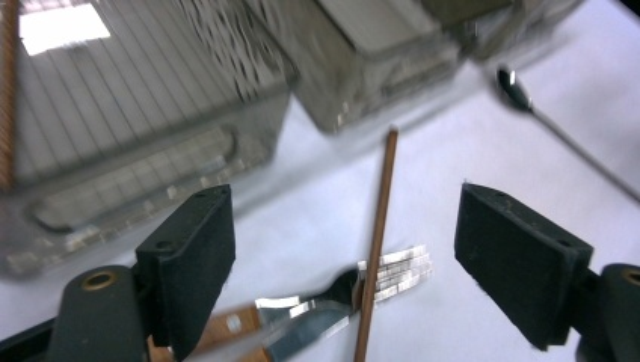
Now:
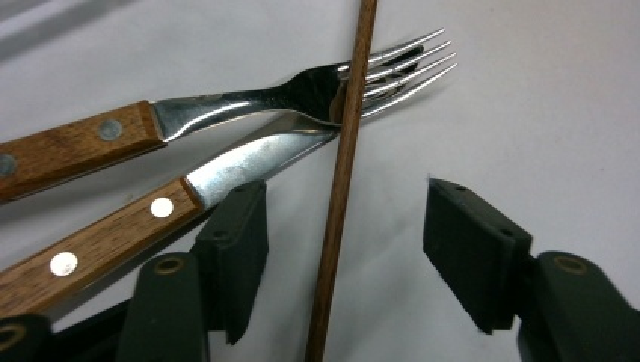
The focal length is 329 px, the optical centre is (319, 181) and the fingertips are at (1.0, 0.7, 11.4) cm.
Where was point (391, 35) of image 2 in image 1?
[393, 243]
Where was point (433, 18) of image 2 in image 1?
[421, 230]
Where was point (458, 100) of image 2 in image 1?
[436, 289]
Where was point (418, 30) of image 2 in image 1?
[410, 238]
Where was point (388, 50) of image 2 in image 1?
[391, 254]
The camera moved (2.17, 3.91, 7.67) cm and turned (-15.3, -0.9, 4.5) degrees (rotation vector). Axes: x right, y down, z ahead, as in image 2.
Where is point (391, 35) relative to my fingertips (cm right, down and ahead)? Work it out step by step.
In image 1: (393, 243)
Lens distortion: small
Without the rotation = (393, 243) rotated by (15.3, 0.9, -4.5) degrees = (399, 148)
Disparity in y = 148 − 35 = 113 px
Pixels from centre = 148 − 181 = -33 px
Depth = (focal length × move down − pixels from centre × move ahead) / disparity = (329 × 3.91 − (-33) × 7.67) / 113 = (1286.39 − (-253.11)) / 113 = 1539.5 / 113 = 13.6 cm
Right of the camera = (x − centre x) × depth / focal length = (391 − 319) × 13.6 / 329 = 3.0 cm
Down from the camera = (y − centre y) × depth / focal length = (35 − 181) × 13.6 / 329 = -6.0 cm
From the fingertips = (right, down, depth) − fingertips = (3.0, -6.0, 13.6) − (1.0, 0.7, 11.4) = (2.0, -6.7, 2.2) cm
Between the fingers? no
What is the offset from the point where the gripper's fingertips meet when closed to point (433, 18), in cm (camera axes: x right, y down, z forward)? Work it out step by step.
In image 1: (421, 230)
Lens distortion: small
Without the rotation = (421, 230) rotated by (15.3, 0.9, -4.5) degrees = (427, 133)
Disparity in y = 133 − 18 = 115 px
Pixels from centre = 133 − 181 = -48 px
Depth = (focal length × move down − pixels from centre × move ahead) / disparity = (329 × 3.91 − (-48) × 7.67) / 115 = (1286.39 − (-368.16)) / 115 = 1654.55 / 115 = 14.4 cm
Right of the camera = (x − centre x) × depth / focal length = (433 − 319) × 14.4 / 329 = 5.0 cm
Down from the camera = (y − centre y) × depth / focal length = (18 − 181) × 14.4 / 329 = -7.1 cm
From the fingertips = (right, down, depth) − fingertips = (5.0, -7.1, 14.4) − (1.0, 0.7, 11.4) = (4.0, -7.8, 3.0) cm
Between the fingers? no
